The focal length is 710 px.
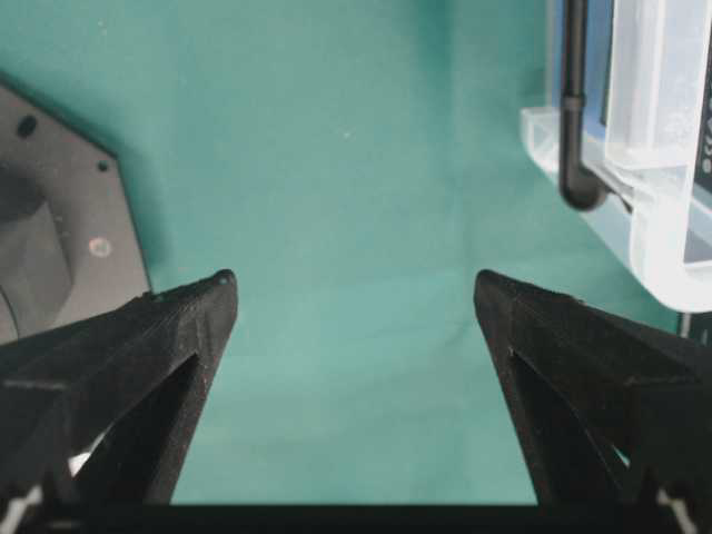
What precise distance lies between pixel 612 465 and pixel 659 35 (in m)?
0.150

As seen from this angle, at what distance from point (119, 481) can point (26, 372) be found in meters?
0.035

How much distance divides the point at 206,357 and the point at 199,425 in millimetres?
337

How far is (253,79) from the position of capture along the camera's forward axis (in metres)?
0.370

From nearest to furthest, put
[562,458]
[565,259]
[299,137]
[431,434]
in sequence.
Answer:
[562,458] < [299,137] < [565,259] < [431,434]

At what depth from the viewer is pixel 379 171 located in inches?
15.77

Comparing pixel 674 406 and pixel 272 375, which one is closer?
pixel 674 406

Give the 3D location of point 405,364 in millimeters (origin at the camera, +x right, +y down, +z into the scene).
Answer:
(31, 73, 465)

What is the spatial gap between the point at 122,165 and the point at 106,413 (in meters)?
0.300

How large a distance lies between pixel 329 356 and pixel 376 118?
0.157 meters

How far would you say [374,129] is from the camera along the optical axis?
38.9 cm

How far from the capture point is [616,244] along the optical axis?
0.291 metres

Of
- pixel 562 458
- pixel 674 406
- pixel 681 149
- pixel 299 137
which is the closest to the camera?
pixel 674 406

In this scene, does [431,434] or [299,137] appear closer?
[299,137]

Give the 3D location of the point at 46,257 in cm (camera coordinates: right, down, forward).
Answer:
(-17.0, 0.4, 38.7)

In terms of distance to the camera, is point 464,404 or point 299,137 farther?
point 464,404

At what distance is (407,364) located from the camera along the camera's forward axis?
1.526 ft

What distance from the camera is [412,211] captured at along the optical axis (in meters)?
0.414

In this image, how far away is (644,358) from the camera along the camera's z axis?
0.104 m

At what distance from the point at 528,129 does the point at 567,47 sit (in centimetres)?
9.7

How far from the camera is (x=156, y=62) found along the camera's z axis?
0.362 metres

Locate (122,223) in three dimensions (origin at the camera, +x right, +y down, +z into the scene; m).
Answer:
(-0.127, -0.015, 0.385)

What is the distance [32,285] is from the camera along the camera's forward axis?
1.253 feet
